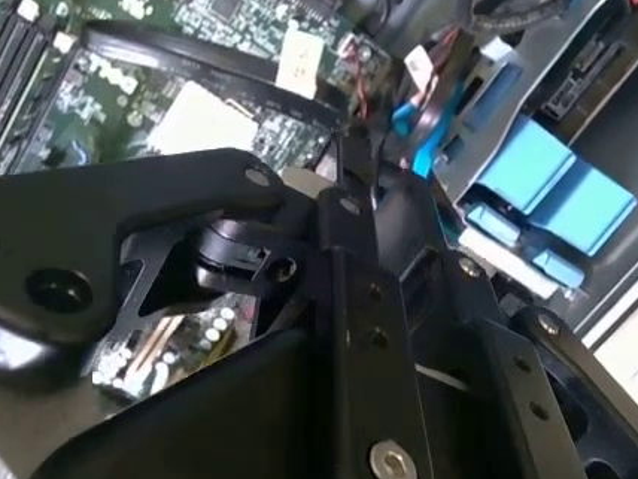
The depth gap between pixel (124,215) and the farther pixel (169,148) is 23.5 centimeters.
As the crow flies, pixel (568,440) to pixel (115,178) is 7.5 centimeters.
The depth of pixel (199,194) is 9.7 centimeters.
